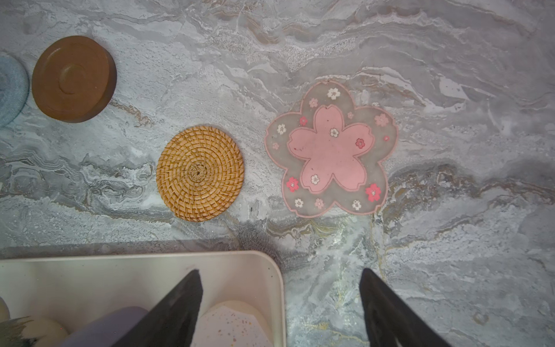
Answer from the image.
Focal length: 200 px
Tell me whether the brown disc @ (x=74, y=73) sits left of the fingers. yes
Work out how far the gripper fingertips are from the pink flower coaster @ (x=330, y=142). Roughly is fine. 17 centimeters
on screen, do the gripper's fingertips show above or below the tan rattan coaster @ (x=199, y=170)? below
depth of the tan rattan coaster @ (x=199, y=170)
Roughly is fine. 24 centimeters
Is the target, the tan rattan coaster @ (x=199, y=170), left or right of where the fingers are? left
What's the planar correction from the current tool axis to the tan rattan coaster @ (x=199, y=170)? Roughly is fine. 9 centimeters left; 2 centimeters down
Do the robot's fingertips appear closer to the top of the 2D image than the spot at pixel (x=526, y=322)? yes
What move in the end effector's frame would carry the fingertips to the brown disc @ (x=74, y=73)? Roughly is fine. 27 centimeters left; 8 centimeters up; 23 centimeters forward
